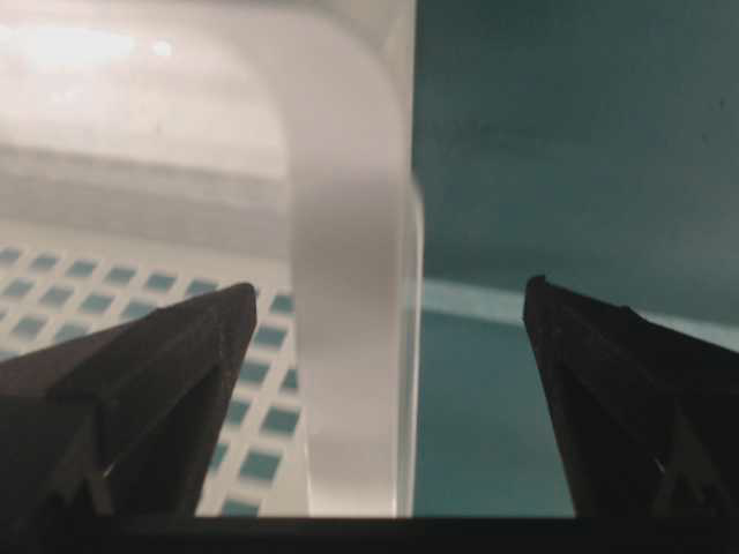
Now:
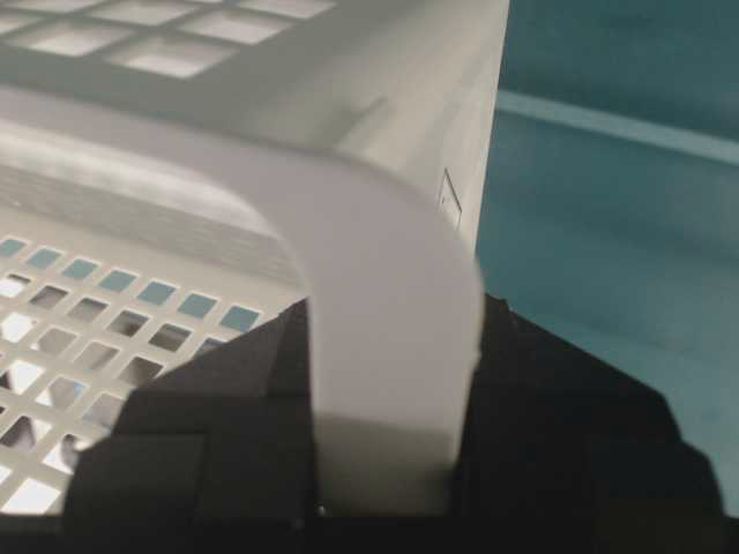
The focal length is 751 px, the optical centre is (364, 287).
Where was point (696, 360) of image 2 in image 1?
out of view
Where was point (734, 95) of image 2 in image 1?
[647, 255]
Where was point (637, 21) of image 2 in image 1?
[444, 149]
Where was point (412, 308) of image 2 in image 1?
out of view
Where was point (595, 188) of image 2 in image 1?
[445, 404]
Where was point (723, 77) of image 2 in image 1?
[620, 229]
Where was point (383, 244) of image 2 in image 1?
out of view
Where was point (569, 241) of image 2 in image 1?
[427, 475]
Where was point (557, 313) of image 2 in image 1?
out of view
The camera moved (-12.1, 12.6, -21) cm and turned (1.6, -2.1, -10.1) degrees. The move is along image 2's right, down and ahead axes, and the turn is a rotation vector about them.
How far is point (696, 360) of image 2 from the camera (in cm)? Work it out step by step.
In image 1: out of view, so can't triangulate
Depth ~ 53.4 cm
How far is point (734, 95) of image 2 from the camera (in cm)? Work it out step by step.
In image 1: (647, 255)
Lens distortion: small
Corrected for the turn = (647, 255) rotated by (-1.6, 2.1, 10.1) degrees = (678, 329)
Parallax in y = 329 - 95 = 234 px
Pixels from centre = 329 - 287 = 42 px
Depth = (focal length * move down - pixels from centre * move ahead) / parallax = (751 * 12.6 - 42 * (-21)) / 234 = (9462.6 - (-882)) / 234 = 10344.6 / 234 = 44.2 cm
